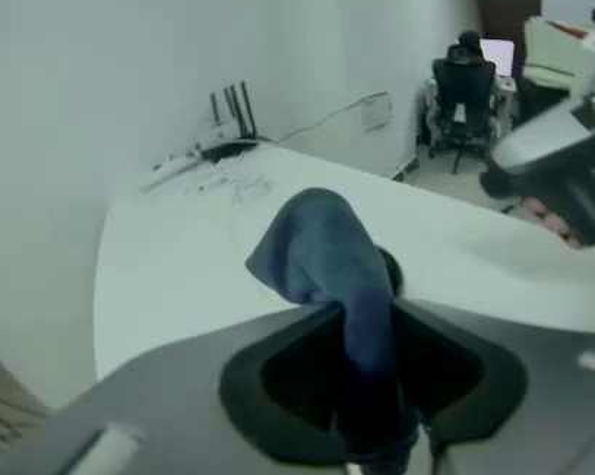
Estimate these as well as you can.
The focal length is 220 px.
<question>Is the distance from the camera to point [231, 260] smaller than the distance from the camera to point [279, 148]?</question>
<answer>yep</answer>
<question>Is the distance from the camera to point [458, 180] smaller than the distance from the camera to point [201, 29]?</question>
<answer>nope</answer>
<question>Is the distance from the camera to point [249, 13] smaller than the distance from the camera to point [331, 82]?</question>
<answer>yep</answer>
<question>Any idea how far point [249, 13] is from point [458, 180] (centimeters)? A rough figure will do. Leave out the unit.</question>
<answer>181</answer>
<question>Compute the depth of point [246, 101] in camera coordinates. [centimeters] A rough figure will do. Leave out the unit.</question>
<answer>69</answer>
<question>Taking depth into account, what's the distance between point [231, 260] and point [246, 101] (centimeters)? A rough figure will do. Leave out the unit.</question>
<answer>61</answer>
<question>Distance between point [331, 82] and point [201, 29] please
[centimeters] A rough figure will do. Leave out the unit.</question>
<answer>65</answer>
